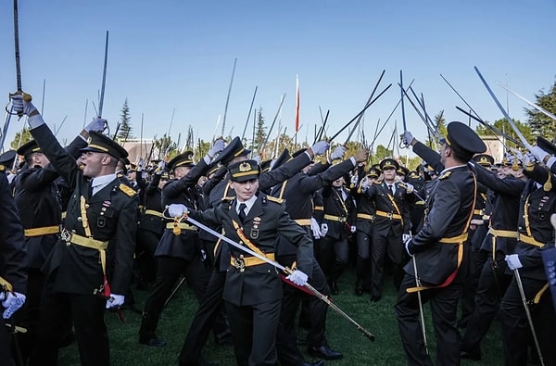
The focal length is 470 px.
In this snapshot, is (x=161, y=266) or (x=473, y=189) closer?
(x=473, y=189)

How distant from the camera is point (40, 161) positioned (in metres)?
5.45

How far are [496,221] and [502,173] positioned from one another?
6.64 ft

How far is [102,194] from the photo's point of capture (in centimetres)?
417

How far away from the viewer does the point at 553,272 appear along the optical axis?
7.12 ft

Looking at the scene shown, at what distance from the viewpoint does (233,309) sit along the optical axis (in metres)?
4.18

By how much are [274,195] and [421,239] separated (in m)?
2.45

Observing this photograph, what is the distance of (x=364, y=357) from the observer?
5.55 m

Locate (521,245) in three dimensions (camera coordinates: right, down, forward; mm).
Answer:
(2610, 666, 5047)

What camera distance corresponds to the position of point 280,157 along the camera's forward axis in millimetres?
6953

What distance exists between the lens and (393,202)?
8.97m

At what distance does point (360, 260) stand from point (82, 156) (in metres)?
6.00

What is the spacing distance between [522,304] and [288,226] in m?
2.51

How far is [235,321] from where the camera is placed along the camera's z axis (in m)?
4.20

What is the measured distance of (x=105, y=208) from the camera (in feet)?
13.5

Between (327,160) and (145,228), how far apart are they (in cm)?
323

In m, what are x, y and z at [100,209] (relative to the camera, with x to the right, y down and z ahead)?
(-1.55, 0.23, 4.10)

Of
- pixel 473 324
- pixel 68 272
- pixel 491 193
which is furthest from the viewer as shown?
pixel 491 193

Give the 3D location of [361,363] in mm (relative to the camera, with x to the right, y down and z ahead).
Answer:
(958, 2064, 5371)

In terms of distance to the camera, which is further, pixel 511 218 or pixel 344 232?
pixel 344 232

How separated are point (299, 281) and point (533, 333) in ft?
7.79

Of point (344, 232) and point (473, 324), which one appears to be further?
point (344, 232)

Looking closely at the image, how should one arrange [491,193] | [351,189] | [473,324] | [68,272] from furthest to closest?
[351,189], [491,193], [473,324], [68,272]
